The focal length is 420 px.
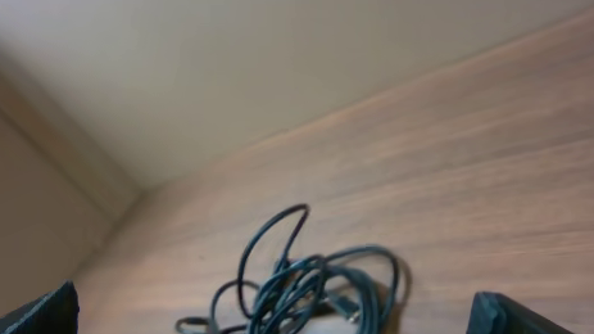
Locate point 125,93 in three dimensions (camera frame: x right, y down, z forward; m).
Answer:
(-0.372, -0.159, 0.880)

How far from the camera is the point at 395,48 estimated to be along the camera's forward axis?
0.611m

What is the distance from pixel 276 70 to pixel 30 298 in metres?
0.707

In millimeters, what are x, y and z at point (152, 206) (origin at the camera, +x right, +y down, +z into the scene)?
(-338, 91, 956)

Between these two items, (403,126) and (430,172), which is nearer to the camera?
(430,172)

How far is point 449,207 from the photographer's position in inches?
15.42

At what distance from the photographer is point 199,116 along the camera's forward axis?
0.850m

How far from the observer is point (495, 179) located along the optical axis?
383 mm

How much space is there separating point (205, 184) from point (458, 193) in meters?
0.562

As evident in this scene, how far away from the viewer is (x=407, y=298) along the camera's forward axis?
344 mm

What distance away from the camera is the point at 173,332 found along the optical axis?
512 millimetres

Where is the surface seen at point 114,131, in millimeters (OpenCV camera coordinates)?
(-440, -85, 984)

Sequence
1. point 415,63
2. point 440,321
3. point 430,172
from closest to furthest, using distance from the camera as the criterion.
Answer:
point 440,321, point 430,172, point 415,63

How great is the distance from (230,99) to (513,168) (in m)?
0.536

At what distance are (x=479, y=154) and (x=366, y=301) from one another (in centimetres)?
19.0

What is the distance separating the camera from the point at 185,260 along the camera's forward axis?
644 millimetres

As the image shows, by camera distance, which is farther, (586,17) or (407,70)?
(407,70)

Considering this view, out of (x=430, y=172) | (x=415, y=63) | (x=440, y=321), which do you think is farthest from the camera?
(x=415, y=63)

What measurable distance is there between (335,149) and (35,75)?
0.779 m

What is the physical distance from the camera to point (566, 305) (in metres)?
0.269

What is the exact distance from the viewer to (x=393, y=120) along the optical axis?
0.577 metres

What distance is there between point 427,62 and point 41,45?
0.798 metres

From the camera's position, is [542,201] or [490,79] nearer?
[542,201]
